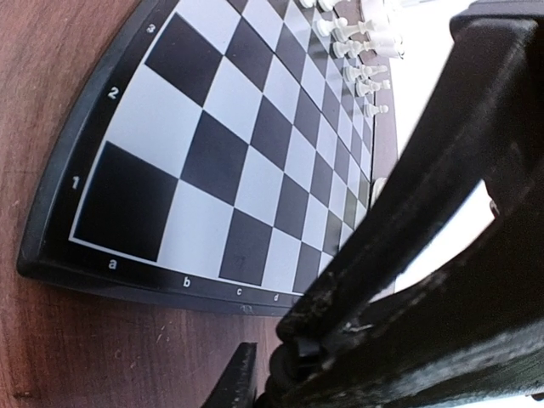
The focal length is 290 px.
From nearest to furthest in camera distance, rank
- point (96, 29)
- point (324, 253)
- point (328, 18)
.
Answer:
point (96, 29) < point (324, 253) < point (328, 18)

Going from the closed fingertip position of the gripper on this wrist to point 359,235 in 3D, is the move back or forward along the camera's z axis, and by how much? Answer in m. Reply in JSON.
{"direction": "back", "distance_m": 0.044}

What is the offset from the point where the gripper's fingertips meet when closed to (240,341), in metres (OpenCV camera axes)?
(-0.022, 0.026, 0.060)

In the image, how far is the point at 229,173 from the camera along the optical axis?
12.5 centimetres

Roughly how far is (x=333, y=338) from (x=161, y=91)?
0.096 m

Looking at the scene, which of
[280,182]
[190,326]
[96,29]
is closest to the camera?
[96,29]

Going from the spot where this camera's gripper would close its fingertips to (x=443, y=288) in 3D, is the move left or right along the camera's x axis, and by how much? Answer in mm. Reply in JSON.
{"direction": "right", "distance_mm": 17}

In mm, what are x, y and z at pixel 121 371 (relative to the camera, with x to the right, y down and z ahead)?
(-62, 69, 91)

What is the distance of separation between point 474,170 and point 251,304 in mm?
120

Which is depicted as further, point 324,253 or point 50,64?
point 324,253

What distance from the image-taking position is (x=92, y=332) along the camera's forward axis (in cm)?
8.4

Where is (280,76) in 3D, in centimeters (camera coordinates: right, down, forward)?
(0.2, -7.4, 15.9)

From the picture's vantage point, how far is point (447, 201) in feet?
0.134

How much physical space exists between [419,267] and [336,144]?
0.434 meters

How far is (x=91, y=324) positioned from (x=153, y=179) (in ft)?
0.193

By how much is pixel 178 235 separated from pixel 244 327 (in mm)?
82

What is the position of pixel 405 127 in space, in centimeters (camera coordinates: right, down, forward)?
(28.3, -16.1, 57.4)

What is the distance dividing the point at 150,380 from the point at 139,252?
0.063 m

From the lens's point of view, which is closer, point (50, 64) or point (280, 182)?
point (50, 64)

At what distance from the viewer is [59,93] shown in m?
0.075

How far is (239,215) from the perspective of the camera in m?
0.129

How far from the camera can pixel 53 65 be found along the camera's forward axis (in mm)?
71

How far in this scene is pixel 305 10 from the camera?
191 millimetres

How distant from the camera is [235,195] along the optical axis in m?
0.127

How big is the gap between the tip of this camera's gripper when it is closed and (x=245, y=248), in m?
0.054

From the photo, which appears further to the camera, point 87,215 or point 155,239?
point 155,239

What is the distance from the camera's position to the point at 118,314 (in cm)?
9.4
